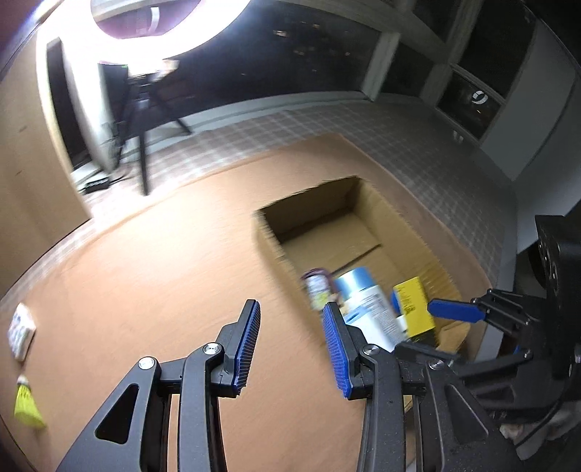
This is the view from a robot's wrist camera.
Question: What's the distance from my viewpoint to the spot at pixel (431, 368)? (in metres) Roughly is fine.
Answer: approx. 0.06 metres

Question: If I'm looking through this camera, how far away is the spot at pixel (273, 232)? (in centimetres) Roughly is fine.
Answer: approx. 29 centimetres

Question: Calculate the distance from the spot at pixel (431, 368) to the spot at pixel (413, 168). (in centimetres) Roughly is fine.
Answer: approx. 56 centimetres

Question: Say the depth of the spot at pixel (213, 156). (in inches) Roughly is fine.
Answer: approx. 15 inches

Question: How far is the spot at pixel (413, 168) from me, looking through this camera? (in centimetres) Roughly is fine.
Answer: approx. 49 centimetres

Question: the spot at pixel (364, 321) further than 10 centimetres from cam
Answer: yes

